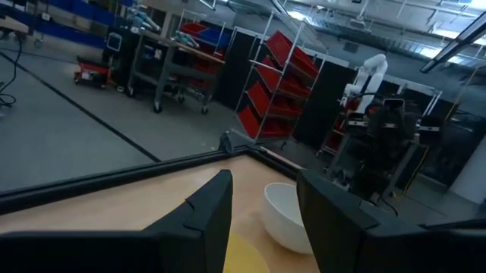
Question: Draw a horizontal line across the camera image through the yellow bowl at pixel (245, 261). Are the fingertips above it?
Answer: yes

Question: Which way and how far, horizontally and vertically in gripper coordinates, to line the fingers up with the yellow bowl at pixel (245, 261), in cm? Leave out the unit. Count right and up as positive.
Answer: -1.0, -20.9

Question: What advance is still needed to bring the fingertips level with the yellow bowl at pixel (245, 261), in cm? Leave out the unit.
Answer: 15.4

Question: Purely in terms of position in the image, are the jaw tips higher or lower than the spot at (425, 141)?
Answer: lower

